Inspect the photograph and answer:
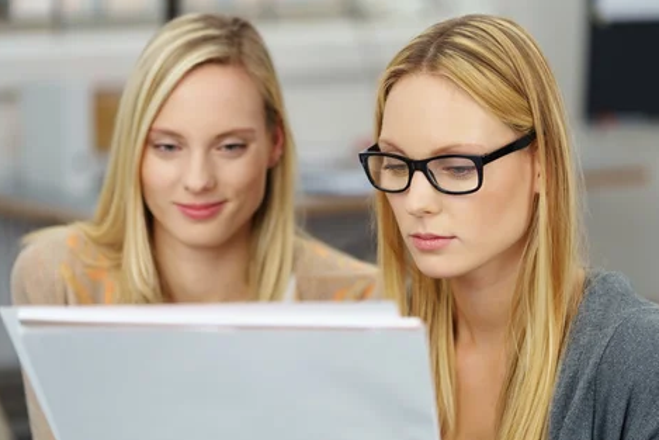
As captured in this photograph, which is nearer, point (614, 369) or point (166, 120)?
point (614, 369)

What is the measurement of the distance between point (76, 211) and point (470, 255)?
13.0 feet

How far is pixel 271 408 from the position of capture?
2.00 metres

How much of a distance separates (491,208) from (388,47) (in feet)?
20.3

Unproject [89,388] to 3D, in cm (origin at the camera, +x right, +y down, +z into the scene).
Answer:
(-22, 15, 207)

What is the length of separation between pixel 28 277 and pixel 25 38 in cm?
452

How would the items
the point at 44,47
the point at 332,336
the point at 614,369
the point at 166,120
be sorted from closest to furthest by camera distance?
1. the point at 332,336
2. the point at 614,369
3. the point at 166,120
4. the point at 44,47

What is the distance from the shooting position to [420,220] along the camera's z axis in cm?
244

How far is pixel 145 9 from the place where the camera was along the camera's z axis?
8.29 meters

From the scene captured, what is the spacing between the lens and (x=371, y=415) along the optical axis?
1.98 metres

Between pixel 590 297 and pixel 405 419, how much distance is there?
23.6 inches

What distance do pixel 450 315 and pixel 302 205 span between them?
9.68 ft

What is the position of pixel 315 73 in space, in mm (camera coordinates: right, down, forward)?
(-51, -534, 8377)

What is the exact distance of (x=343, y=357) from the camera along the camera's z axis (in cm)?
192

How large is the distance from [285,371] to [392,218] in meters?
0.79

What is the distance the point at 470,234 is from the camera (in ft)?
8.01

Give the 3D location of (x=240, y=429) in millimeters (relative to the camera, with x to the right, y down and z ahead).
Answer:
(-79, 186, 2036)

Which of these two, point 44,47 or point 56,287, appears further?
point 44,47

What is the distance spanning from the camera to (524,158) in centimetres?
248

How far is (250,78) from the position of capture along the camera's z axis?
3292 mm

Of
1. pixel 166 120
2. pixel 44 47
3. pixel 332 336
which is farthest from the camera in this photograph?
pixel 44 47

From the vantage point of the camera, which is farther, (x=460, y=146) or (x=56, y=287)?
(x=56, y=287)

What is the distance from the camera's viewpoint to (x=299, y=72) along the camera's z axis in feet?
27.2
